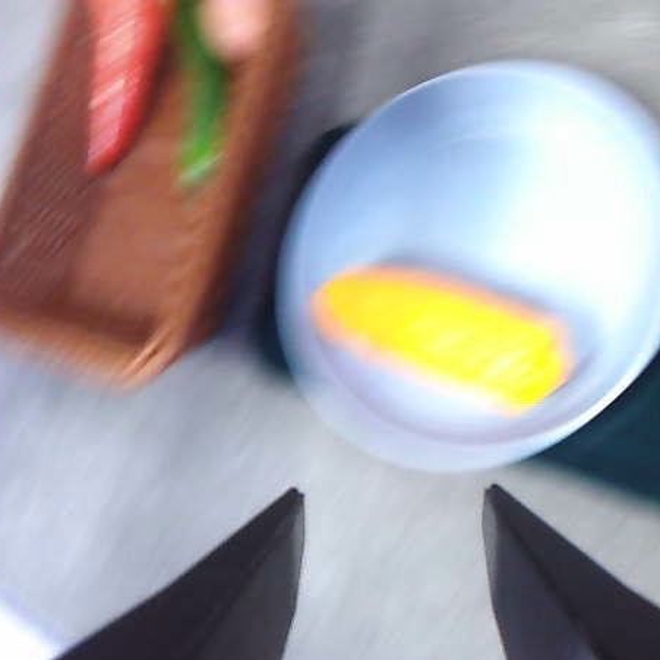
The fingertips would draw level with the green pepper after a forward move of 33.9 cm.
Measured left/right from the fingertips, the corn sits 1.9 cm right.
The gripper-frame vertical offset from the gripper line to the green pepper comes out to 8.3 cm up.
